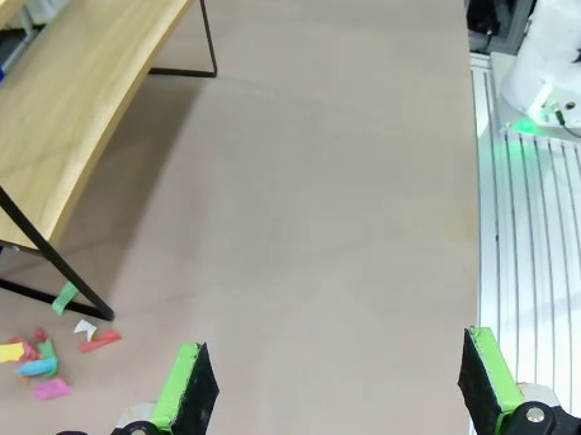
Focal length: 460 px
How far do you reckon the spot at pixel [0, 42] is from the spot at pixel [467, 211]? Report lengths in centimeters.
219.1 cm.
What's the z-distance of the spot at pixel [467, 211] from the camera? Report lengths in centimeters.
54.2 cm.
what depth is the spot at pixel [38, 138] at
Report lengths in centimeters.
41.9 cm.
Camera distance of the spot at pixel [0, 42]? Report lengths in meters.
1.785 m.
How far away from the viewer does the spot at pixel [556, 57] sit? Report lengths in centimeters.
70.2 cm.
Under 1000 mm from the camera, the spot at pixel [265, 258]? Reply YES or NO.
YES.
